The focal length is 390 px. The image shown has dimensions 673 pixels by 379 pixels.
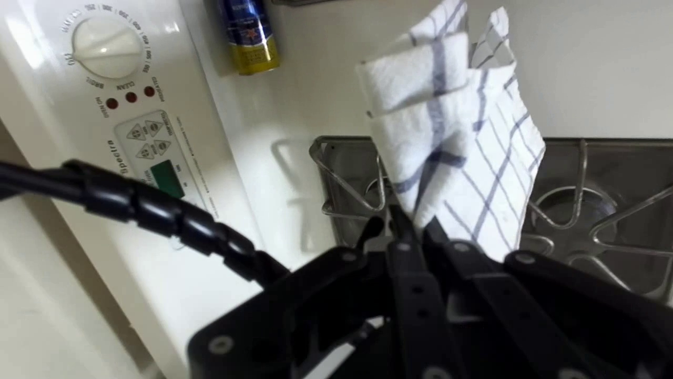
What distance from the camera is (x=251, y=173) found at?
555mm

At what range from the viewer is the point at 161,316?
0.440 m

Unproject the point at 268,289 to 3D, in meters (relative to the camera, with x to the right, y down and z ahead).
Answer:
(-0.019, 0.026, 0.103)

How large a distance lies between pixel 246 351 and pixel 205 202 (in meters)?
0.387

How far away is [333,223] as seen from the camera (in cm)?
62.4

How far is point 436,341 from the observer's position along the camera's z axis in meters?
0.077

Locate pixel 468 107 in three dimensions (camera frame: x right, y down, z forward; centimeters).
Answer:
(5.2, -3.3, 15.4)

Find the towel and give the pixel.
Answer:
(489, 178)

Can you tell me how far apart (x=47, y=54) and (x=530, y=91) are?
0.435 metres

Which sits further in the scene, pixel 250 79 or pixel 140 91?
pixel 250 79

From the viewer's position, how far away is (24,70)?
0.294m

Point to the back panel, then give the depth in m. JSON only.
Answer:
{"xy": [221, 174], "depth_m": 0.457}

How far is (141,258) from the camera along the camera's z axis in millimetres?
404

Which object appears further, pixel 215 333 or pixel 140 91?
pixel 140 91

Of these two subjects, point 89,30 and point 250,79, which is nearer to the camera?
point 89,30

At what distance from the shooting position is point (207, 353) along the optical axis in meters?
0.081

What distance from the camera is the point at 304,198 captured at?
24.59 inches

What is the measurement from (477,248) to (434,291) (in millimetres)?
40

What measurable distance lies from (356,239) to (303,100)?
0.236 meters
